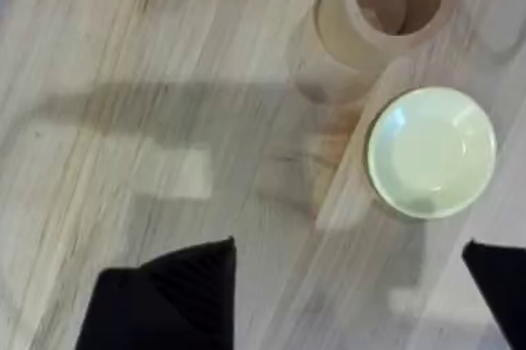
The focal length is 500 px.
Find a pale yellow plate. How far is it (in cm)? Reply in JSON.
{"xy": [430, 159], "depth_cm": 31.3}
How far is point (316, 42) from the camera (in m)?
0.304
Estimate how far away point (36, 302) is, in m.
0.316
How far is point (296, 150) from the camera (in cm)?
31.2
